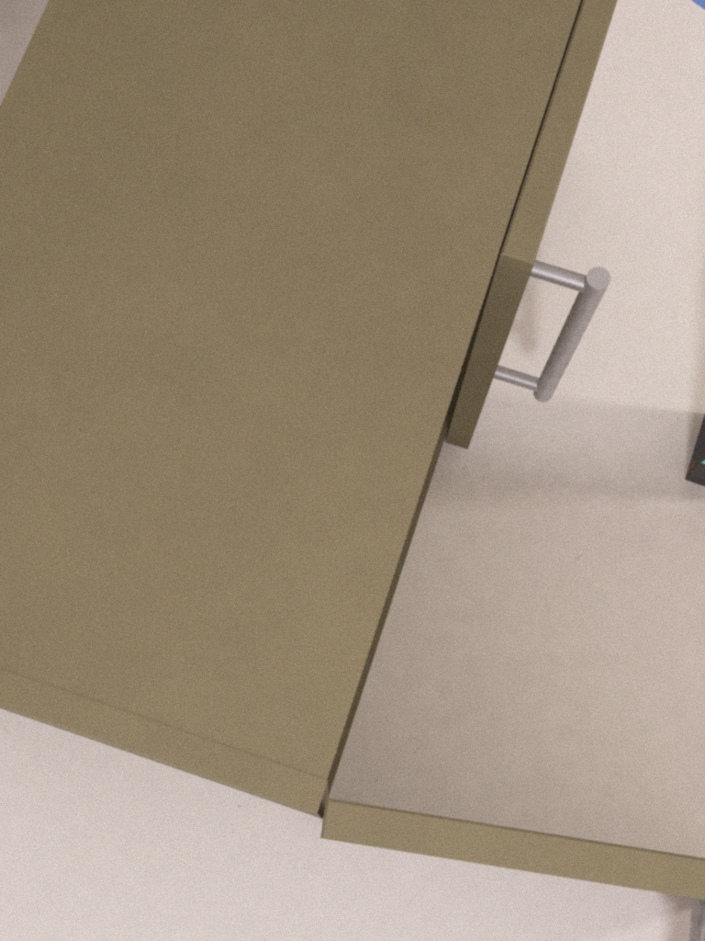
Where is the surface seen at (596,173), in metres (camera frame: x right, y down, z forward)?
(0.156, -0.190, 0.816)

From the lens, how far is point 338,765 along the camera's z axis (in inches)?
27.66

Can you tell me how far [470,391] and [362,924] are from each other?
29.3 centimetres

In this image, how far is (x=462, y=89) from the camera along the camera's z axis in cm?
53.2

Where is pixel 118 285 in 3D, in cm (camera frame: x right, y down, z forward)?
(-9.3, -7.3, 50.6)

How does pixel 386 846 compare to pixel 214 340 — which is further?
pixel 214 340

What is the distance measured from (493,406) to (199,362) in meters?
0.311

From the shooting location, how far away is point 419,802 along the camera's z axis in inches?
27.92

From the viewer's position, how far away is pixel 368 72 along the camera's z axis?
0.534 m

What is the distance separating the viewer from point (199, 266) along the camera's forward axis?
0.509 meters

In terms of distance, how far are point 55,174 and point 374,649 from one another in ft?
1.073

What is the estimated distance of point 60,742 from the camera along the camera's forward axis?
2.346 feet

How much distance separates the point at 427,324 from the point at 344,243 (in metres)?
0.048

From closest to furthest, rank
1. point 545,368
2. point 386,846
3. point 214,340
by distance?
1. point 386,846
2. point 214,340
3. point 545,368

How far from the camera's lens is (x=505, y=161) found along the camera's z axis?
0.524 meters

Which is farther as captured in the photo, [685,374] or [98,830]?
[685,374]

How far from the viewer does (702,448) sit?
73.8 centimetres

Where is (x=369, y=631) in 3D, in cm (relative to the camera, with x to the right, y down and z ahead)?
(0.6, 5.9, 47.0)

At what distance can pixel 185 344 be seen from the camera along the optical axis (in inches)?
19.68

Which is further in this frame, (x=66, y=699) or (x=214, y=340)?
(x=214, y=340)

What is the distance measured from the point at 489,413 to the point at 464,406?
81 mm

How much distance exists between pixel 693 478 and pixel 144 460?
387mm

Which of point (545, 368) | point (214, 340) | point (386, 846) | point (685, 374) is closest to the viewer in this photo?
point (386, 846)
